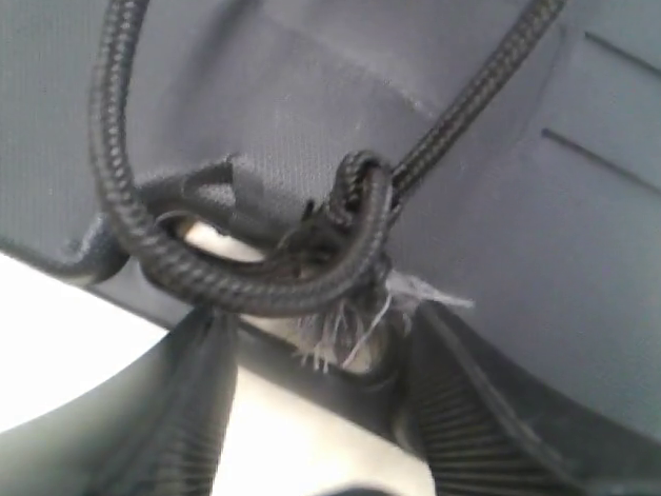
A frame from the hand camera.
### Please compute the straight-line distance between the point at (546,227) and the point at (634,325). In centimetres, please. No need to be exact.
4 centimetres

### Say whether the point at (634,325) is located less than 7 centimetres from the camera that shot this. Yes or no?
no

### depth from camera for the point at (646,169)
In centimetres, please. No need to be exact.
18 centimetres

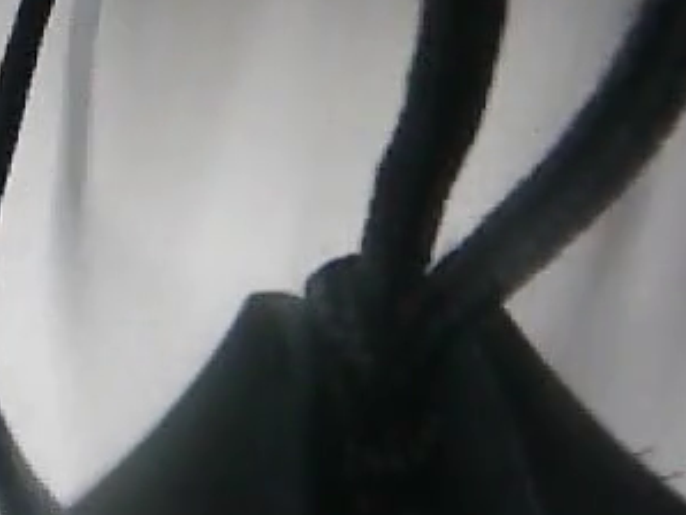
### Please compute the straight-line distance between the point at (97,470) and the point at (440,380). In centimetres, please. No need to be exact.
15 centimetres

### Say whether the point at (256,189) is located less than 10 centimetres from the camera that shot this. Yes or no?
no

### depth from camera for the point at (601,24)
In centimetres, please. No need to be exact.
22 centimetres

